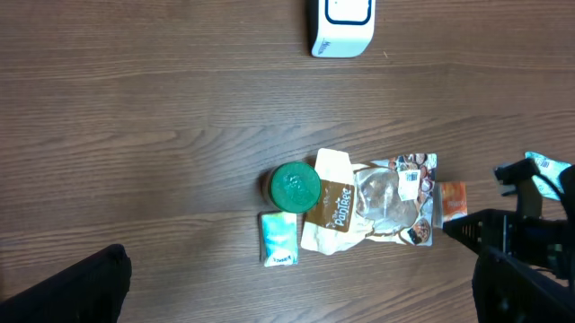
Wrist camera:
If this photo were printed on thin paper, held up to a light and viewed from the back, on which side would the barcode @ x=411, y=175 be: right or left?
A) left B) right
A) left

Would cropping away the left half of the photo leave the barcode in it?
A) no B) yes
B) yes

